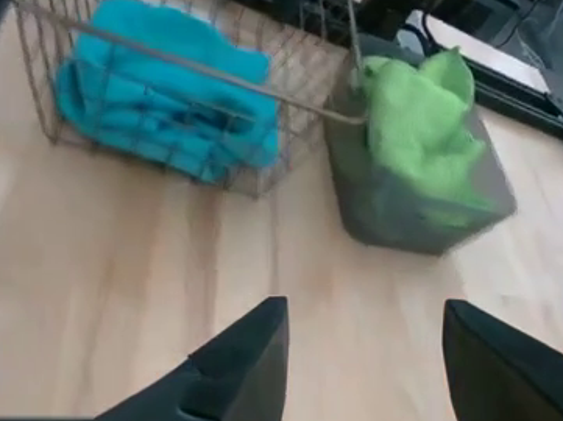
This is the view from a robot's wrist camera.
(1) Along the approach vector, what's the offset from the TCP to the bright green towel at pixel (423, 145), in centimeters? A rough figure will do.
Solution: ~34cm
(2) How far do I need to slide sideways to line up with the teal cloth at pixel (142, 103), in centimeters? A rough figure will do.
Solution: 13cm to the left
(3) My fingers vs the bright green towel: how far apart, left to right, in centimeters? A rough figure will do.
Solution: 8cm to the right
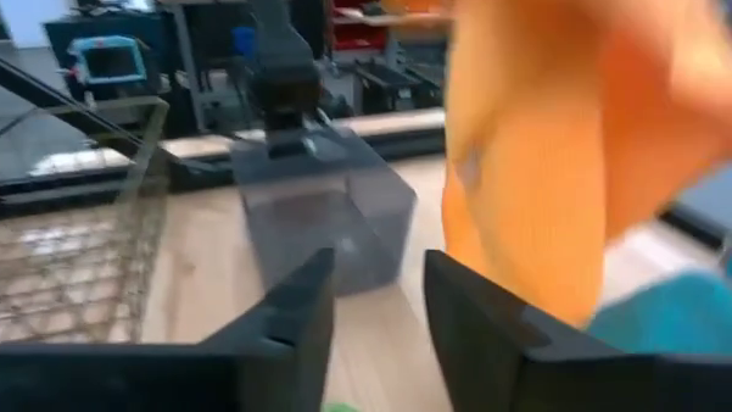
(4) Along the approach vector, what's the offset from the TCP to the teal towel at pixel (674, 318), in centimeters? A rough figure will do.
Solution: ~8cm
(5) How far do I need to slide sideways to line up with the teal towel at pixel (674, 318), in centimeters? A rough figure will do.
Solution: 17cm to the right
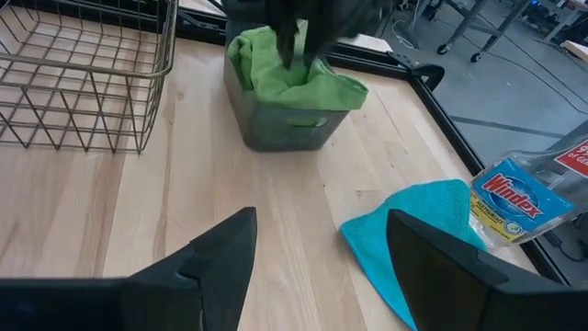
(6) Along the approach vector, what's the offset from the TCP to the teal cloth at pixel (435, 201), in centimeters? A rough figure will do.
Solution: ~21cm
(7) How far do I need to slide sideways to line up with the teal cloth at pixel (435, 201), in centimeters? A rough figure will do.
Solution: 15cm to the right
